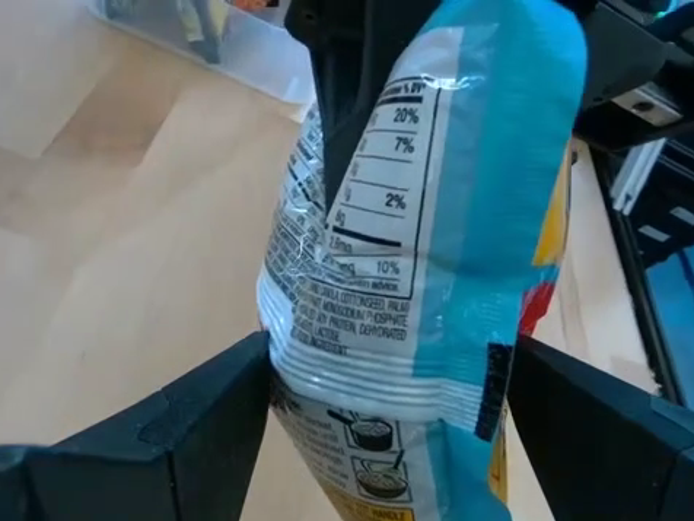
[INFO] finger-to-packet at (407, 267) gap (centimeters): 3
